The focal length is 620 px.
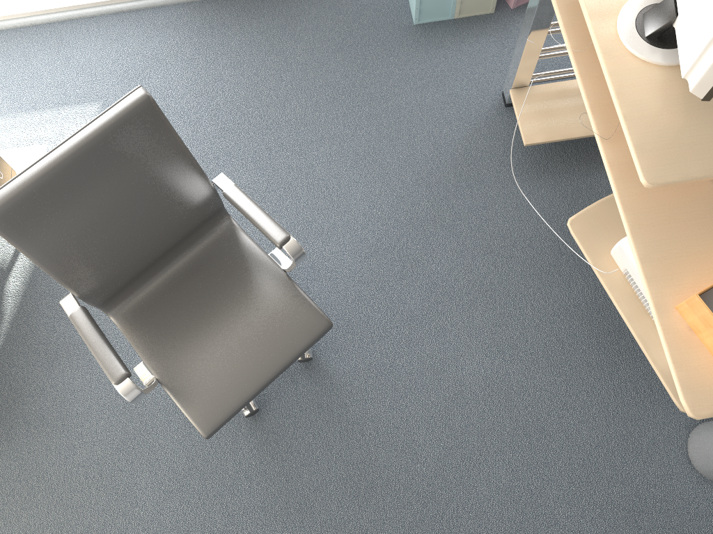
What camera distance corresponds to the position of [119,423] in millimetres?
2268

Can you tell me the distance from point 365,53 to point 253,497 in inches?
75.3

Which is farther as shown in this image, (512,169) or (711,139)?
(512,169)

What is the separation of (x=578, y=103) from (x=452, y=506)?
162 cm

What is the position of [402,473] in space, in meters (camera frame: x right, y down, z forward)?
(0.16, 0.72, 2.17)

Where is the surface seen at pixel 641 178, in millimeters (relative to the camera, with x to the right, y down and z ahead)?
(711, -221, 1539)

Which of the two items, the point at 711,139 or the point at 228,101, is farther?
the point at 228,101

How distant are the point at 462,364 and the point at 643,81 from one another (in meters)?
1.14

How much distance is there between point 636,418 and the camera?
2196 millimetres

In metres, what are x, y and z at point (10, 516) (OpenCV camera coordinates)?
(-1.22, 0.88, 2.18)

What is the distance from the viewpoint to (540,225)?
246 centimetres

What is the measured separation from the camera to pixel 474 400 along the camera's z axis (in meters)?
2.24

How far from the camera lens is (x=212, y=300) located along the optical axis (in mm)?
1859

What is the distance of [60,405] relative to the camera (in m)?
2.30

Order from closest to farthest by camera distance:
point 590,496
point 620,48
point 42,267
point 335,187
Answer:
point 42,267 < point 620,48 < point 590,496 < point 335,187

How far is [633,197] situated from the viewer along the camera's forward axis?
66.5 inches

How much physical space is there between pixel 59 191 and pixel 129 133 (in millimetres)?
217

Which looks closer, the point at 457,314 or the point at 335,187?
the point at 457,314

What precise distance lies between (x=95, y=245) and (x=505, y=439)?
1500mm

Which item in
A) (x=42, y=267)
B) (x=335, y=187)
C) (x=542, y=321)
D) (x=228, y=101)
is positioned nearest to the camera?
(x=42, y=267)

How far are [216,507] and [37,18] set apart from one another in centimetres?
236

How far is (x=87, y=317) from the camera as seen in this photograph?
5.36ft

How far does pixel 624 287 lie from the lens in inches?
81.5
